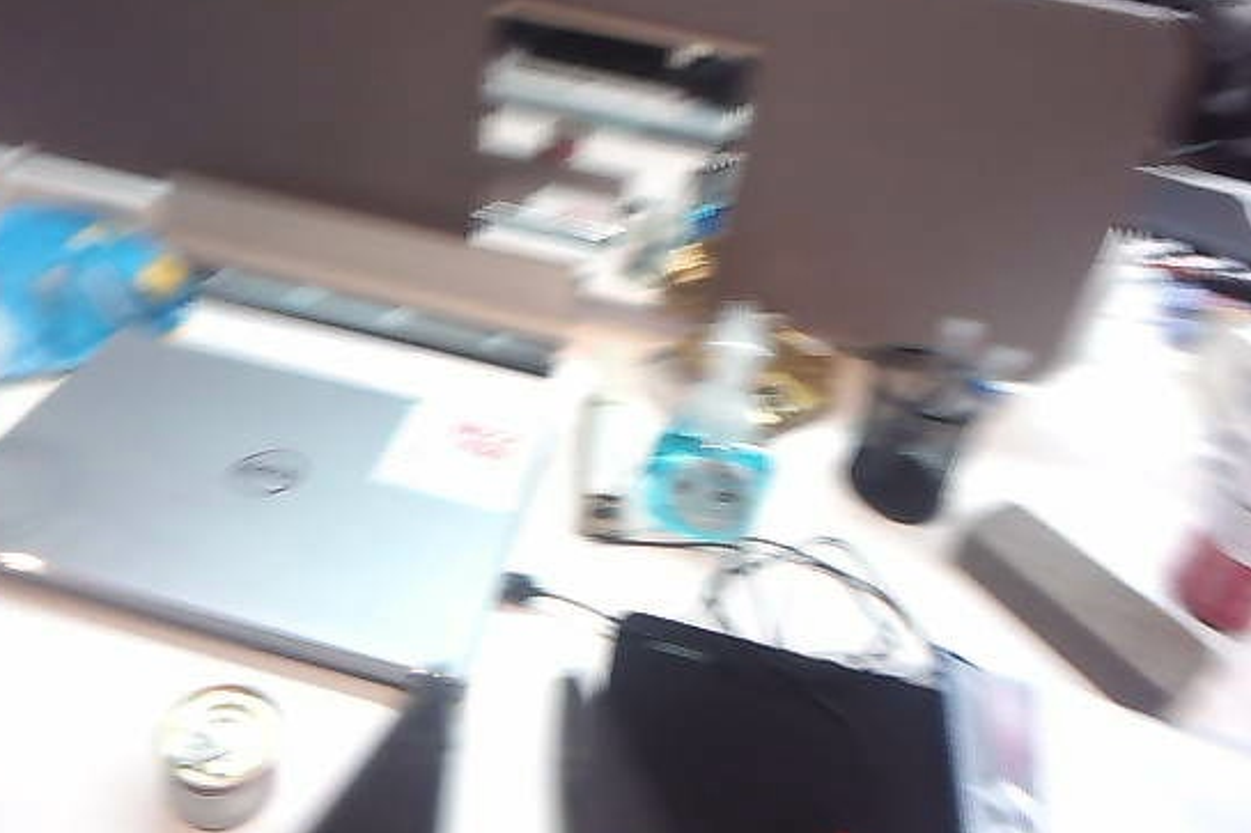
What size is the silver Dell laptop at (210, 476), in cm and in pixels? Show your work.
Real size ≈ 32.1 cm
Edge pixels: (21, 424), (501, 558)
Size in the image = sqrt((501 - 21)^2 + (558 - 424)^2) = 498 px
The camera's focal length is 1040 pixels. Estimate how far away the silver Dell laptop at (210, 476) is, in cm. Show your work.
Distance from the camera = focal length * real size / size in the image = 1040 * 32.1 / 498 = 67.0 cm
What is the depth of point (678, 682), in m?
0.601
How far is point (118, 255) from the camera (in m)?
0.805
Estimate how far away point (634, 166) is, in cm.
122.6
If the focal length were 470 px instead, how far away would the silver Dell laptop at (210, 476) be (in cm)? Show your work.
Distance from the camera = focal length * real size / size in the image = 470 * 32.1 / 498 = 30.3 cm
